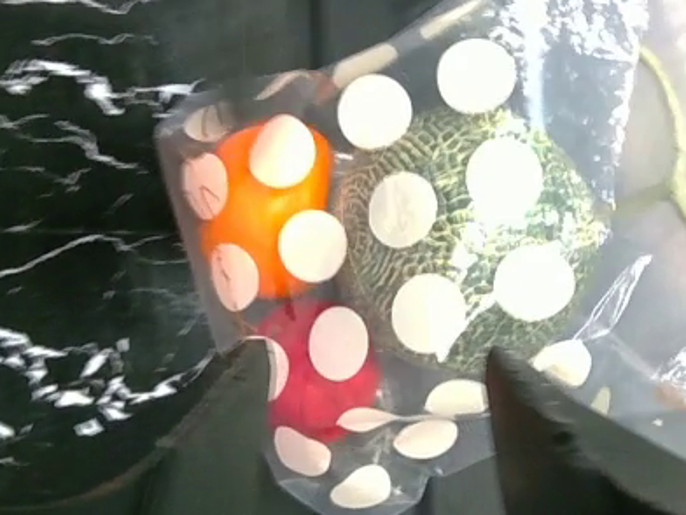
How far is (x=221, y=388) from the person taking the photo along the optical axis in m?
0.12

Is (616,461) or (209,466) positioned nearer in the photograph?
(616,461)

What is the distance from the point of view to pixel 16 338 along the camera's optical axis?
0.35 metres

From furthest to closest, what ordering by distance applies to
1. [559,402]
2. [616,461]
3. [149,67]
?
[149,67]
[559,402]
[616,461]

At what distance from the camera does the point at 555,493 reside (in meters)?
0.09

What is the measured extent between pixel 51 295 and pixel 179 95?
0.12 metres

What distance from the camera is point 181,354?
36.0 cm

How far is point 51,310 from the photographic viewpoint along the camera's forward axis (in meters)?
0.36

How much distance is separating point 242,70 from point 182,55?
0.03 metres

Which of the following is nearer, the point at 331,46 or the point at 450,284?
the point at 450,284

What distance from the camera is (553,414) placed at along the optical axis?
0.336ft

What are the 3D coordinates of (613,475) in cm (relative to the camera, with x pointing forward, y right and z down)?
(7.8, 3.2, 2.6)

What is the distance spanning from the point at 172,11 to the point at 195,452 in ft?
1.10

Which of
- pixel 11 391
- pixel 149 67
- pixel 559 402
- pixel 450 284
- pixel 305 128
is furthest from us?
pixel 149 67

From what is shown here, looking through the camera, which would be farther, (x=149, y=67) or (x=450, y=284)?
(x=149, y=67)

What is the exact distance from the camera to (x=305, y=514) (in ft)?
1.17

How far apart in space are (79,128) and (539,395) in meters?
0.32

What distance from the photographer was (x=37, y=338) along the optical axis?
35.4 centimetres

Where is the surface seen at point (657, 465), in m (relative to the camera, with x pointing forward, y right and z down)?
(0.083, 0.040, 0.026)

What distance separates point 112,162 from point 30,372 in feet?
0.38

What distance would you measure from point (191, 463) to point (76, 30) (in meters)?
0.34

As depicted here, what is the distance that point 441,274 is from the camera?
24.2cm

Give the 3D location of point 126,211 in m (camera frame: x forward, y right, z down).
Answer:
(0.367, -0.113, -0.024)
